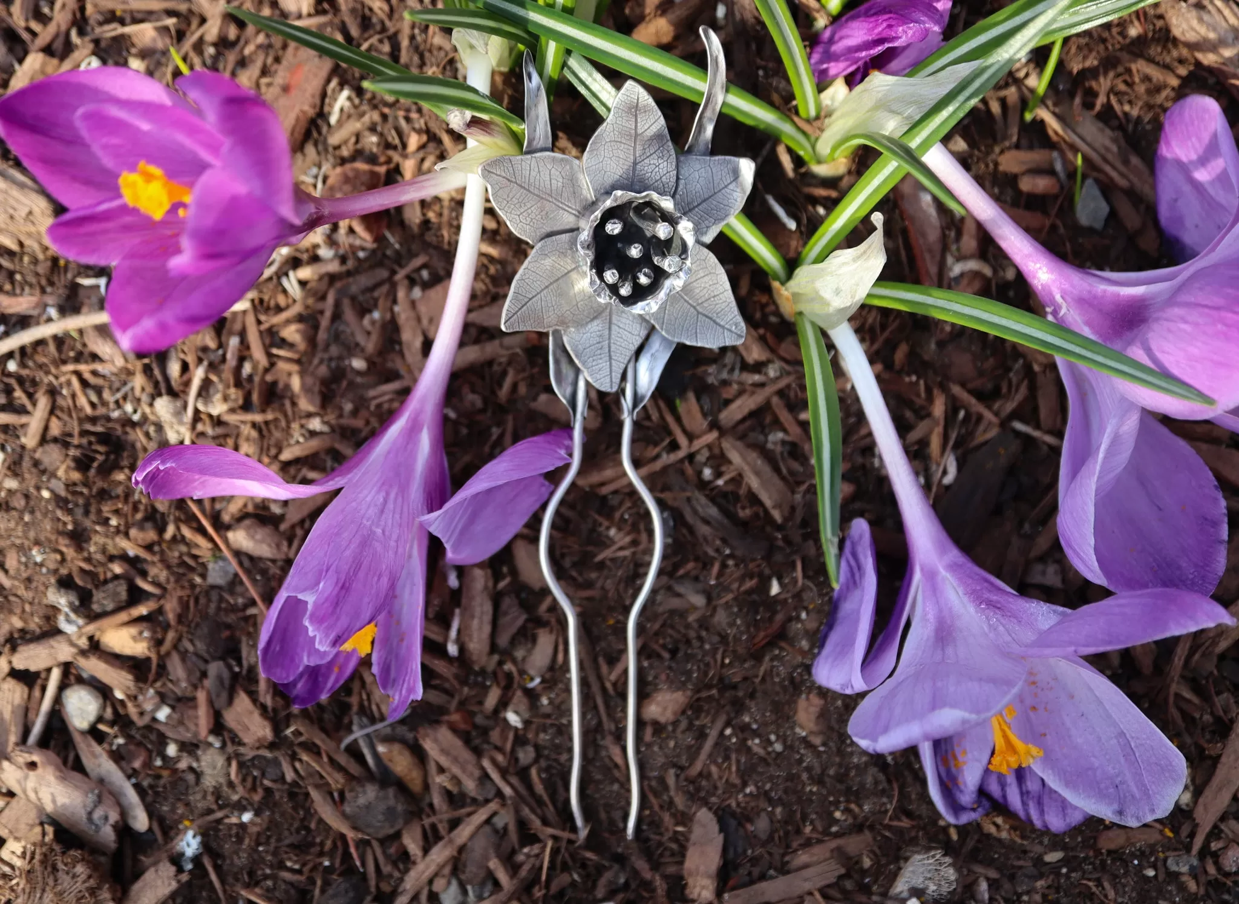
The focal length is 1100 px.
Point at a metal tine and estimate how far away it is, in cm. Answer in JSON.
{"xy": [575, 401], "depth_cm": 18.9}
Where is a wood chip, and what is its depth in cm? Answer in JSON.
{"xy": [109, 778], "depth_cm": 20.1}
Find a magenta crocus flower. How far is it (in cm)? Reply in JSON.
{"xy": [377, 516], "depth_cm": 16.9}
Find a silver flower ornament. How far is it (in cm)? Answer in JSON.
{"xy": [622, 230], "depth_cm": 17.2}
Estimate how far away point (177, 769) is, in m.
0.202
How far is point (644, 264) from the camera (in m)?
0.172
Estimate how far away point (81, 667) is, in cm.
20.3
